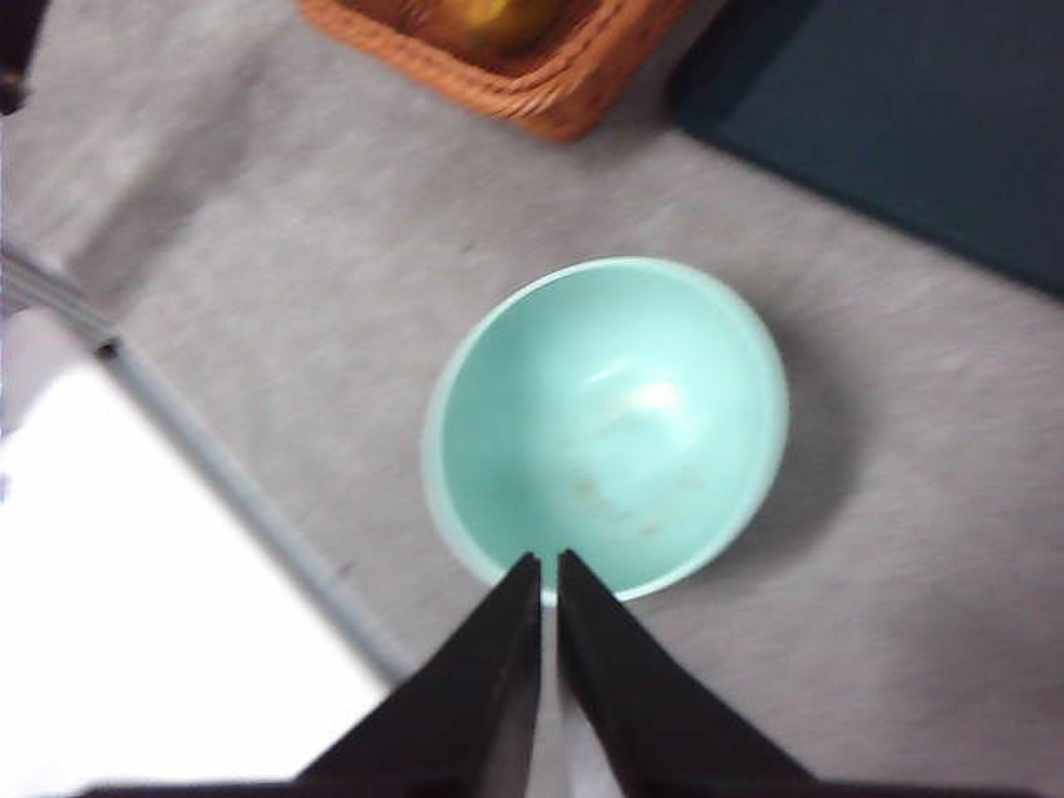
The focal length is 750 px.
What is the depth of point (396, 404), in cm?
34.4
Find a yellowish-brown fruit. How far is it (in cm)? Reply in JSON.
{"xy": [492, 25], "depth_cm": 37.1}
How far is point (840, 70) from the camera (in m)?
0.323
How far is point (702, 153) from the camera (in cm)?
33.7
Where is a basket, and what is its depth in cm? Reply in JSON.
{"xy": [552, 90], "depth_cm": 29.9}
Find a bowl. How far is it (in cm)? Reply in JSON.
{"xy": [607, 416], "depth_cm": 30.6}
